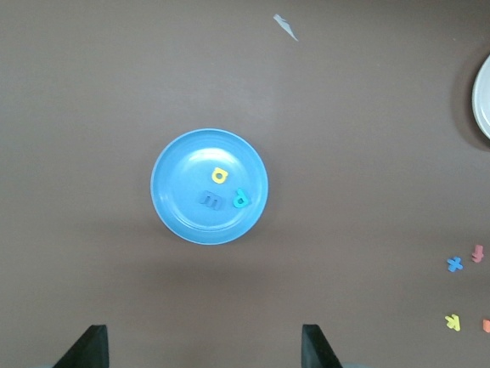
To pick up the blue plate at 210,176, how wide is it across, in meters?
roughly 0.195 m
Where along the depth axis is the blue plate at 210,176, counting from the camera, in meters?
0.572 m from the camera.
